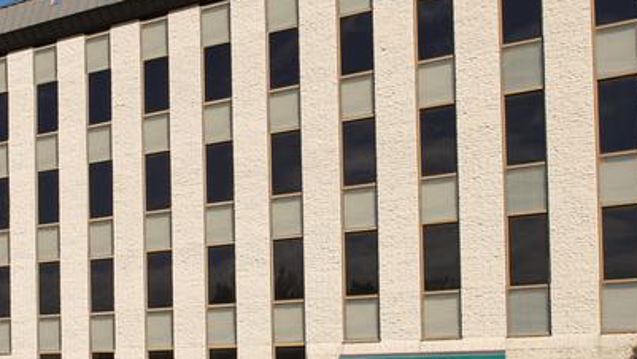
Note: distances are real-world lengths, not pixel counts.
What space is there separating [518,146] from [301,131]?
20.8 ft

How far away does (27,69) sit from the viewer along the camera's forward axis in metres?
41.6

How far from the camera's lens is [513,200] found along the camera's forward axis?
3218cm

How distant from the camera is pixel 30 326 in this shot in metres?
40.6

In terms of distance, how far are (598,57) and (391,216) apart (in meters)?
6.56

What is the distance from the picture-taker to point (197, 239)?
37220 millimetres

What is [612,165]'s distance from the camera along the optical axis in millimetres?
31047

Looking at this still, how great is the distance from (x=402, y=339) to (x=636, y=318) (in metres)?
5.97

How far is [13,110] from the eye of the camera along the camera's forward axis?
41813 mm

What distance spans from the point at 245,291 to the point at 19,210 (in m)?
9.46

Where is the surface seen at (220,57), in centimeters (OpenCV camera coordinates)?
(-287, -354, 3738)

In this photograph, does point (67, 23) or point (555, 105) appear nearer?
point (555, 105)

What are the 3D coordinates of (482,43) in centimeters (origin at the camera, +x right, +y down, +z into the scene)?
(408, -341, 3277)

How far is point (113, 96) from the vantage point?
39420 millimetres

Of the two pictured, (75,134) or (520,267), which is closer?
(520,267)

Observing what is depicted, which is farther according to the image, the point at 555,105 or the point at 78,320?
the point at 78,320

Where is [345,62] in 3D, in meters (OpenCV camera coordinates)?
(0.72, -3.16, 35.01)

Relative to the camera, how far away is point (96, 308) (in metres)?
39.5

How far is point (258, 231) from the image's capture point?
36.0m

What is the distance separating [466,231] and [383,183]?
2644mm

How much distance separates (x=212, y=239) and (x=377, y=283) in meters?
5.63
